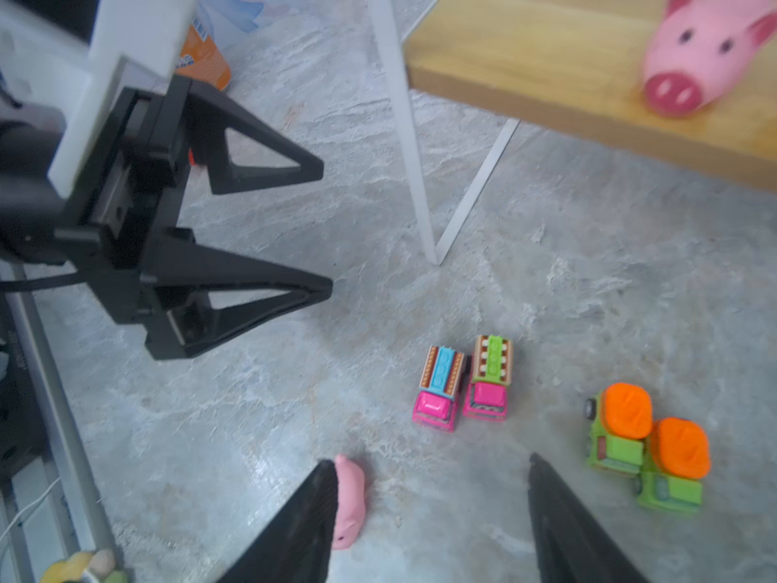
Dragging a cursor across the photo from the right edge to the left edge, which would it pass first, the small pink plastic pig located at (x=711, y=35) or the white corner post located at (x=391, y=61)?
the small pink plastic pig
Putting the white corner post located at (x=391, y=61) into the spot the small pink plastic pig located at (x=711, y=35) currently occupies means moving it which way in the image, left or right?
right
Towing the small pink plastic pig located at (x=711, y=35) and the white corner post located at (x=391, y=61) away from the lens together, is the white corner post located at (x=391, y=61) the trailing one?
no
